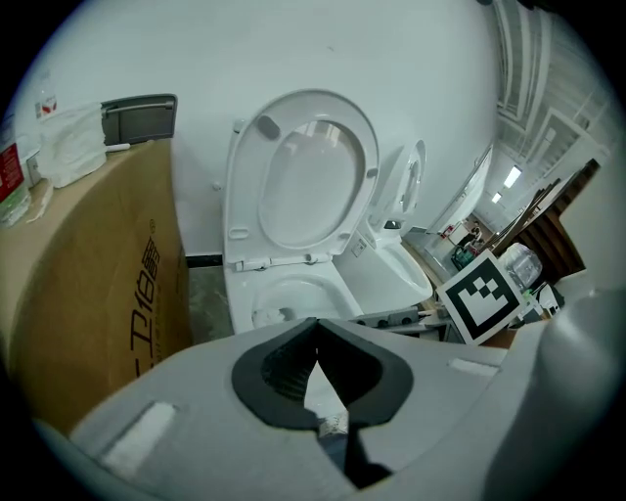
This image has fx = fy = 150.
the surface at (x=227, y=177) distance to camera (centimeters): 20.1
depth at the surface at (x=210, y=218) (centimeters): 53.3
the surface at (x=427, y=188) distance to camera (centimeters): 120.4
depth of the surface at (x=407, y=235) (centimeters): 180.4
